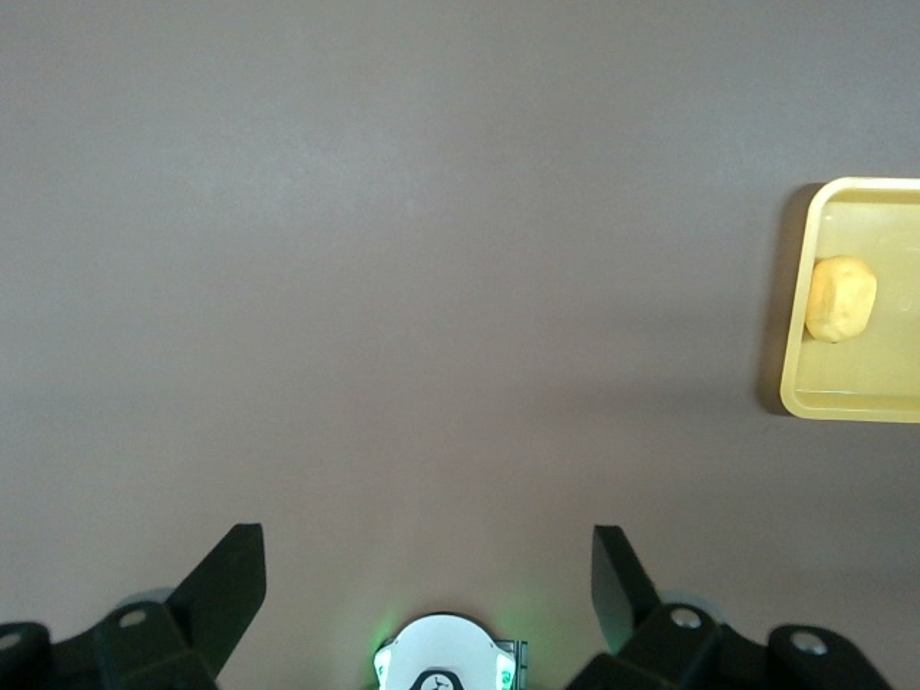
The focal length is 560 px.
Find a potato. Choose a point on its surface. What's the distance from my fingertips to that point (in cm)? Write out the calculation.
Where the fingertips would meet: pixel (429, 561), depth ≈ 16.4 cm
Potato: pixel (840, 298), depth ≈ 56.5 cm
Forward = object depth − fingertip depth = 56.5 − 16.4 = 40.1 cm
Right of the fingertips ≈ 39.5 cm
Down from the fingertips ≈ -11.6 cm
Straight-line distance = √(forward² + right² + down²) = √(40.1² + 39.5² + (-11.6)²) = 57.5 cm
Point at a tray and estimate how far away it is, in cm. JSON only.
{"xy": [863, 397], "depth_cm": 61.8}
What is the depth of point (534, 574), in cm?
69.4
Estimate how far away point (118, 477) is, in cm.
70.1
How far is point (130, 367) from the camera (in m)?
0.668
